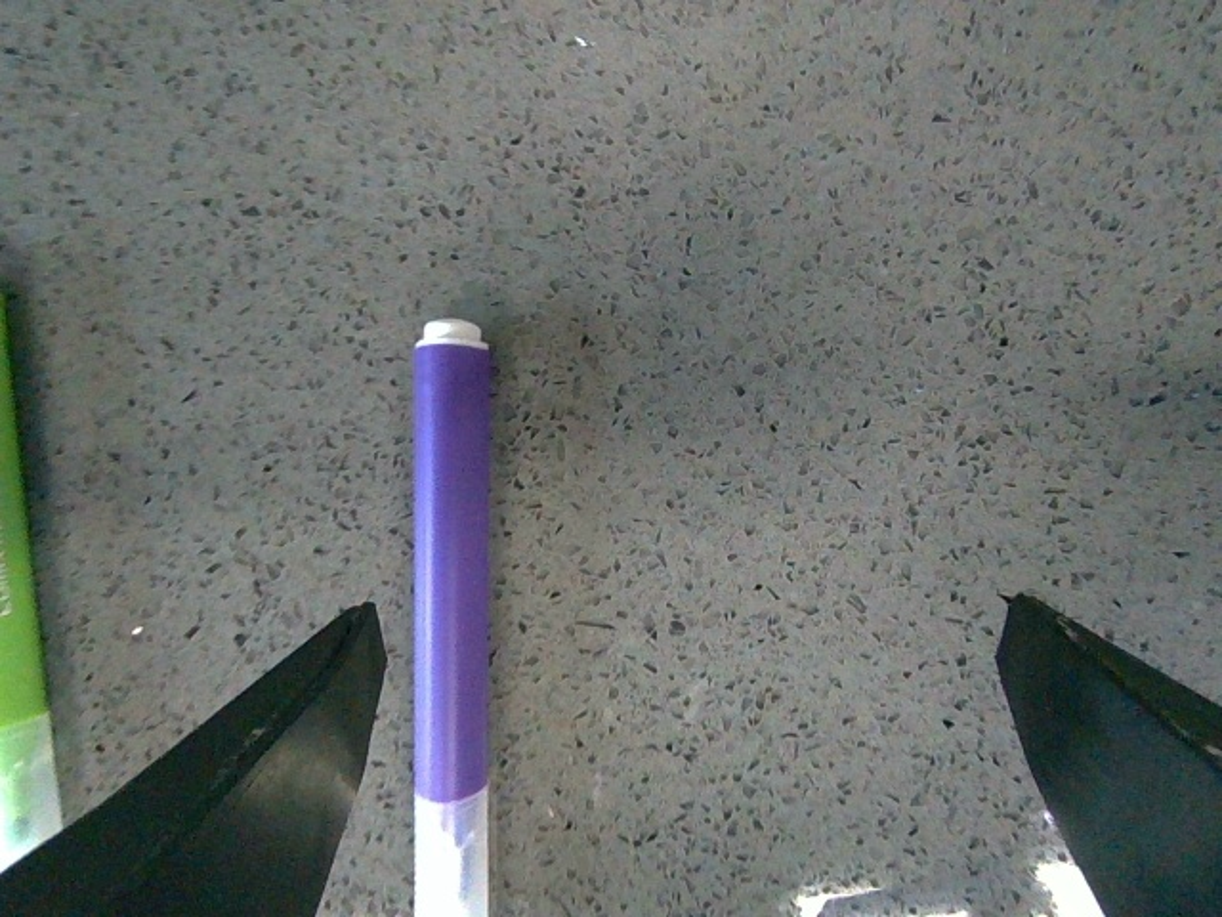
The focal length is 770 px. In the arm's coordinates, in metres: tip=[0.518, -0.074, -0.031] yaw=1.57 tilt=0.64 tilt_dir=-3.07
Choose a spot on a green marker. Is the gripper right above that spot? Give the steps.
Green marker: at (31, 820)
Going straight down, the gripper lands at: (662, 603)
Offset right in the image ≈ -0.133 m
Offset up in the image ≈ -0.050 m
Image right, in the arm's axes = (cos(yaw), sin(yaw)) = (cos(1.57), sin(1.57)) = (0.001, 1.000)
Image up, in the arm's axes = (-sin(yaw), cos(yaw)) = (-1.000, 0.001)
Move = offset right × image right + offset up × image up = -0.133 × (0.001, 1.000) + (-0.050) × (-1.000, 0.001) = (0.050, -0.133) m
New position = tip + move = (0.518, -0.074) + (0.050, -0.133) = (0.568, -0.207) m
Distance to move = √(0.050² + (-0.133)²) = 0.142 m
Lined up (within 0.02 m)? 0.142 ≥ 0.02, so no
